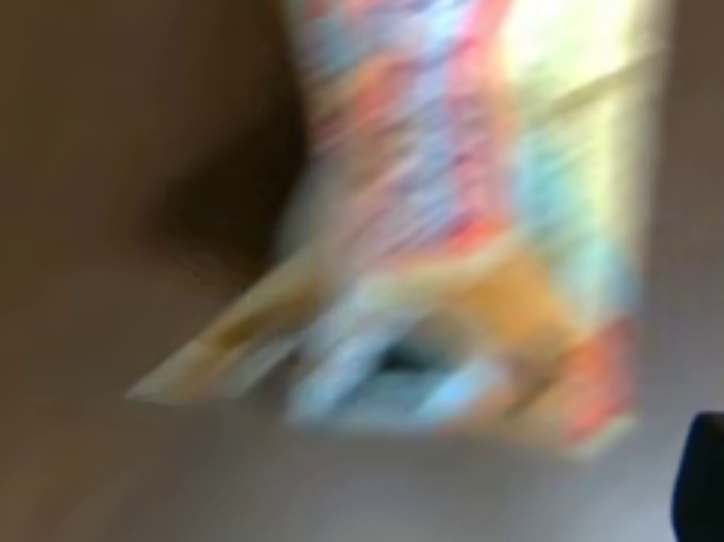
Guess how far the surface at <144, 135> is from the lens. In inches, please. That's 11.7 in.
How long would a straight line from the surface at <64, 412> to the surface at <534, 34> be, in inches? 7.5 in
From the camera, how far is the surface at <64, 412>, in inches? Depth: 12.5 in.
Guess how far the surface at <534, 34> is from the lens. In inches, please. Around 9.4 in.
